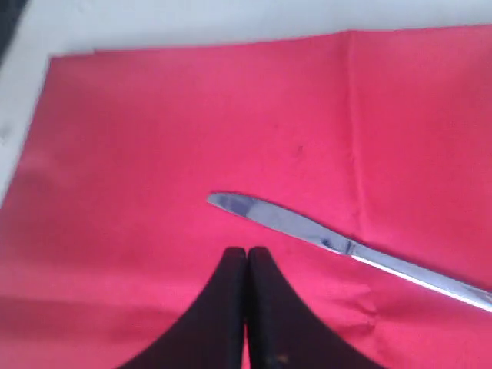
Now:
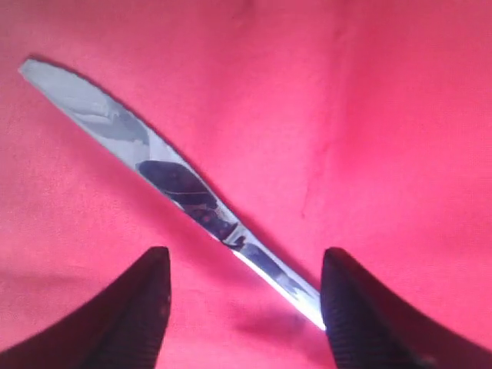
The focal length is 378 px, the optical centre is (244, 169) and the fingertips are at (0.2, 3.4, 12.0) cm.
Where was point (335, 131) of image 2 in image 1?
[362, 200]
